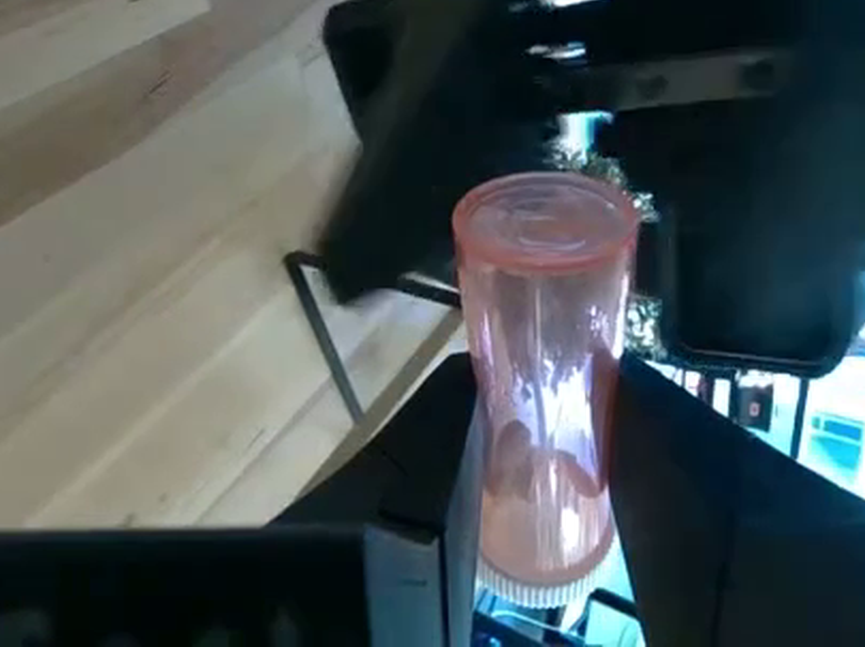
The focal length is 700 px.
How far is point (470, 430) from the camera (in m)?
0.081
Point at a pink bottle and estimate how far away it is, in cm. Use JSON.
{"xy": [543, 223], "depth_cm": 9.6}
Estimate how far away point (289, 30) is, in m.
0.429
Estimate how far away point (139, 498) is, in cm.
40.0
